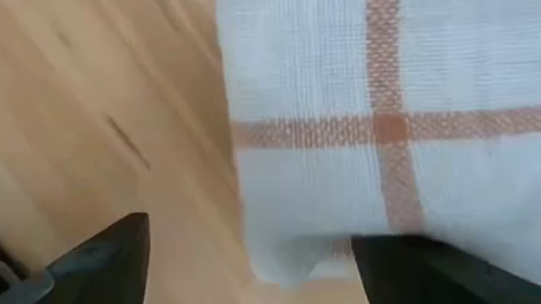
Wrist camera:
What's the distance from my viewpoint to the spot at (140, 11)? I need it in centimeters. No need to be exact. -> 11 cm
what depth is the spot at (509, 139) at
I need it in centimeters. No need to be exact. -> 9 cm
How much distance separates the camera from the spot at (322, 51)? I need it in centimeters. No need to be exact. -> 9 cm
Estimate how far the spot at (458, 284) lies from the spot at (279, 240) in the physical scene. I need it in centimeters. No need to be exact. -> 4 cm
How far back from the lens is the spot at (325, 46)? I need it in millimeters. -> 86 mm
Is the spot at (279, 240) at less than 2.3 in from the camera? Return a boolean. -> False
